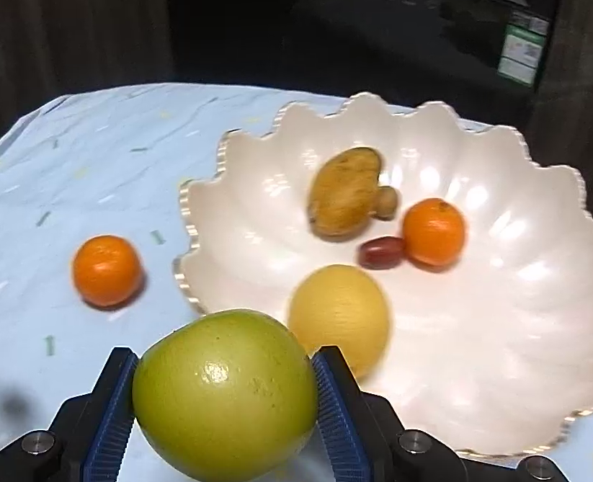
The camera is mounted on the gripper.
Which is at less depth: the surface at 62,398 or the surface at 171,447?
the surface at 171,447
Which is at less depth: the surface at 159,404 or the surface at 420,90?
the surface at 159,404
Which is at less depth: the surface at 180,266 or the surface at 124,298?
the surface at 180,266
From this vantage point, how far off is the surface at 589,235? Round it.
26 centimeters
